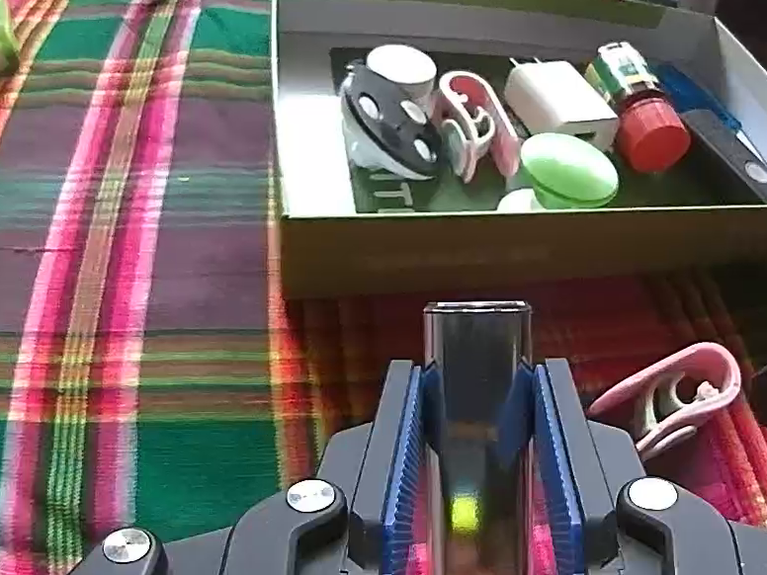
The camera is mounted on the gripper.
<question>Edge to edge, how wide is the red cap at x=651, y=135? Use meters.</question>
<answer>0.028 m</answer>
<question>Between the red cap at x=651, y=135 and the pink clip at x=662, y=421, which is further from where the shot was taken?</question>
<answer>The red cap</answer>
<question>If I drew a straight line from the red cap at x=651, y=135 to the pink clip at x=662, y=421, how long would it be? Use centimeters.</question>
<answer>12.0 cm</answer>
